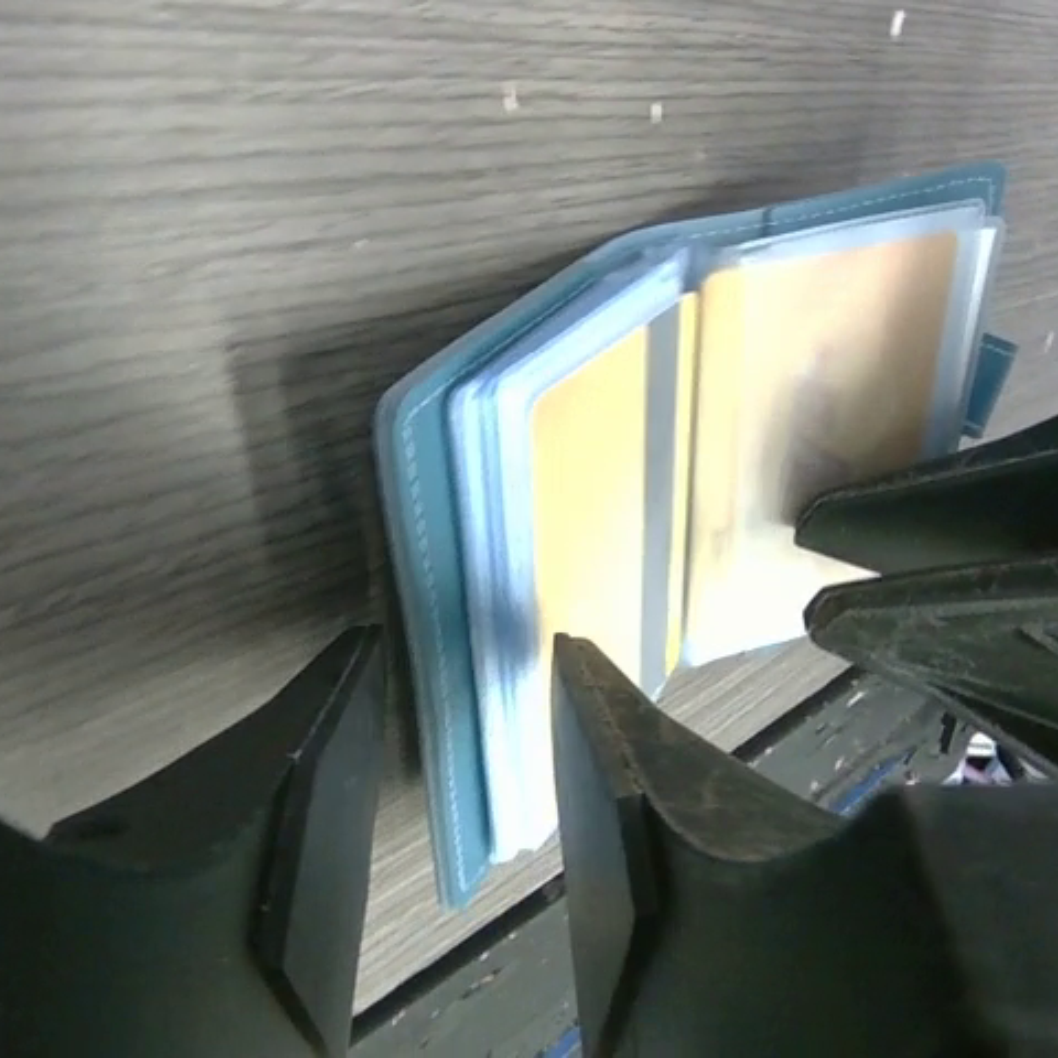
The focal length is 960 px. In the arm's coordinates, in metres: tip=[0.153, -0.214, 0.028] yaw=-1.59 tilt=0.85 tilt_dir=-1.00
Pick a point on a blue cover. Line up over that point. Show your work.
Blue cover: pixel (417, 552)
Going straight down, the gripper lands at: (460, 649)
Gap right in the picture ≈ -0.010 m
Gap up in the picture ≈ 0.022 m
Picture right, in the arm's axes = (cos(yaw), sin(yaw)) = (cos(-1.59), sin(-1.59)) = (-0.019, -1.000)
Picture up, in the arm's axes = (-sin(yaw), cos(yaw)) = (1.000, -0.019)
Move = gap right * picture right + gap up * picture up = -0.010 * (-0.019, -1.000) + 0.022 * (1.000, -0.019) = (0.022, 0.010) m
Target = tip + move = (0.153, -0.214) + (0.022, 0.010) = (0.175, -0.204) m
Distance to move = sqrt(0.022^2 + 0.010^2) = 0.024 m
Lined up before the move (within 0.02 m)? 0.024 >= 0.02, so no
